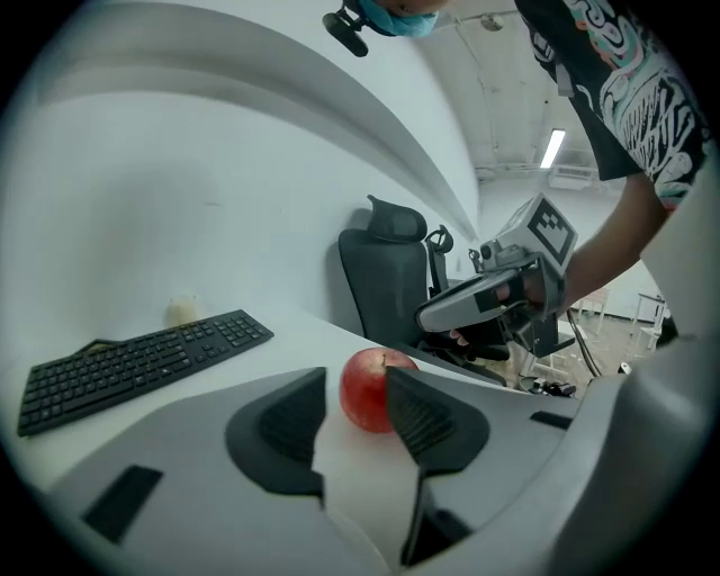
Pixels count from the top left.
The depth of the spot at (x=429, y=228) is 1263 mm.
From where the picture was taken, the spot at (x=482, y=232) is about 3408 mm away.
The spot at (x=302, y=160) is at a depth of 442 mm.
